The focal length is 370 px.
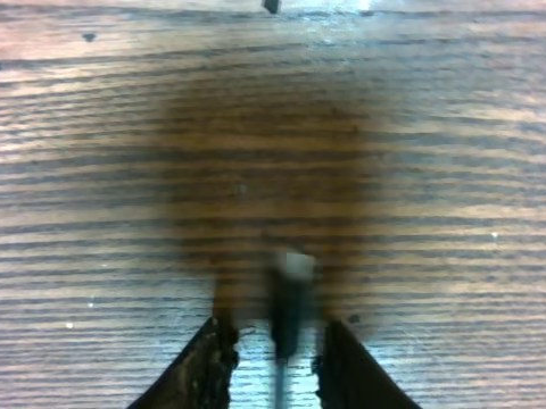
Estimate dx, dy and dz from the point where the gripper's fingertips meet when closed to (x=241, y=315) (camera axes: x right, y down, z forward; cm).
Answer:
(-1.1, -0.5, 0.3)

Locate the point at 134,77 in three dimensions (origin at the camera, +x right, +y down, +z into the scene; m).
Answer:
(-0.031, -0.028, 0.082)

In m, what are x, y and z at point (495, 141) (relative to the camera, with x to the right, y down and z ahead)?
(0.052, -0.015, 0.084)

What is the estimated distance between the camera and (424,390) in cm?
10.3

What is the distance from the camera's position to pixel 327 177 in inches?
3.42

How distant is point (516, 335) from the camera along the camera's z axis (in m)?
0.098

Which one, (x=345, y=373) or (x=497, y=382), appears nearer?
(x=345, y=373)

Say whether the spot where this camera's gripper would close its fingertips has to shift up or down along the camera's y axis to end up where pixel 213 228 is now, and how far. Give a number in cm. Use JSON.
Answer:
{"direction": "up", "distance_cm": 2.8}

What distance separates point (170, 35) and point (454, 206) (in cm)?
7.6

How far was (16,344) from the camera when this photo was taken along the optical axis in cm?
10.3

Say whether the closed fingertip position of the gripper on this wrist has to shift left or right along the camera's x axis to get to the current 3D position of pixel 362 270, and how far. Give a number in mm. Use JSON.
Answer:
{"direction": "right", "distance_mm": 20}

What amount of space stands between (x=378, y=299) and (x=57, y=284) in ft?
0.275

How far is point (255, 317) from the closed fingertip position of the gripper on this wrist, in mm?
9

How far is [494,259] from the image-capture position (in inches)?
3.62

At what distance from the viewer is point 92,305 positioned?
99 millimetres

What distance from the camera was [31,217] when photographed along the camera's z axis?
0.303 ft

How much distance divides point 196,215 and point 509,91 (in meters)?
0.078

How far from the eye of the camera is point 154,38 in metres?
0.080

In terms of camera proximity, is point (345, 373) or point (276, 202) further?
point (276, 202)

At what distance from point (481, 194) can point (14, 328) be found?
12.7 cm

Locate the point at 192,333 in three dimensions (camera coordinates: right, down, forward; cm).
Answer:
(-2.2, 3.5, 10.0)

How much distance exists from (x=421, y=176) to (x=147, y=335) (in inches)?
3.25

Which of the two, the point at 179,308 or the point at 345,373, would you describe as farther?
the point at 179,308

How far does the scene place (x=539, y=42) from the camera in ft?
0.255

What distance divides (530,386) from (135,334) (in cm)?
11.2
